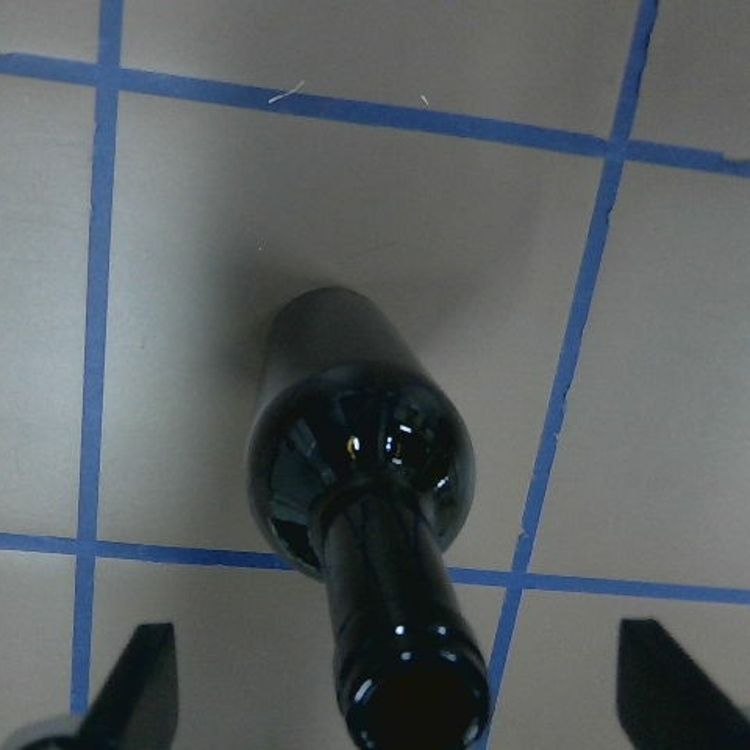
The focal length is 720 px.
gripper axis vs the wine bottle at (360, 457): inside 0.6 inches?
[A] No [B] Yes
[A]
Determine the axial distance between the fingertips and the wine bottle at (360, 457).
[A] 1.7 inches [B] 0.8 inches [C] 0.2 inches [D] 0.4 inches
[A]
